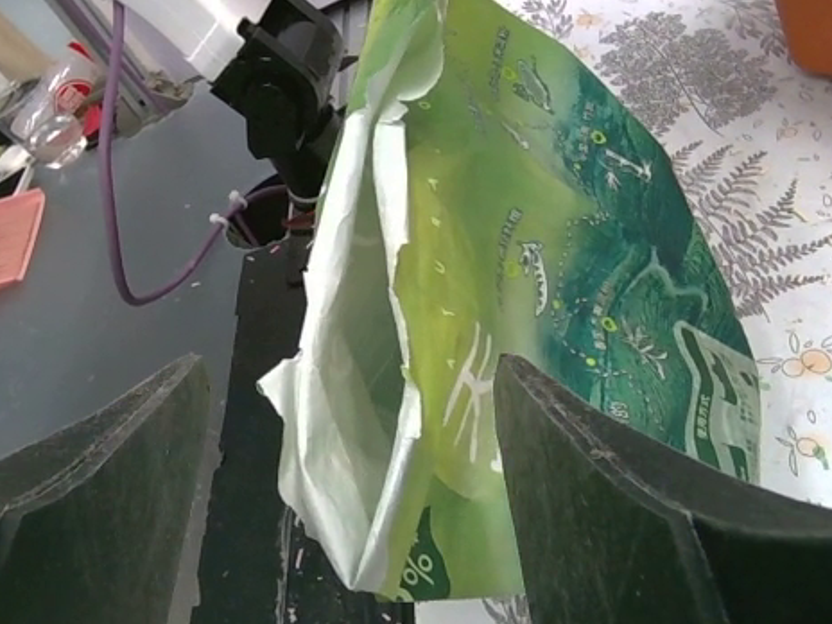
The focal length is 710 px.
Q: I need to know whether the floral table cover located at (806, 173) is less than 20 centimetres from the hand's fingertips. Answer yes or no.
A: No.
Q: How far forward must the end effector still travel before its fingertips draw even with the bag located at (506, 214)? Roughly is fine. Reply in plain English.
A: 7 centimetres forward.
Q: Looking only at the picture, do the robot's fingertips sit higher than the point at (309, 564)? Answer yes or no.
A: Yes.
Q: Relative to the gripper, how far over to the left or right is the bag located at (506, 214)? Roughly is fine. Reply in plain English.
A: For the bag located at (506, 214): 5 centimetres right.
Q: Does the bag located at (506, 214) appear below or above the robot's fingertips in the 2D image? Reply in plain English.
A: The bag located at (506, 214) appears above the robot's fingertips in the 2D image.
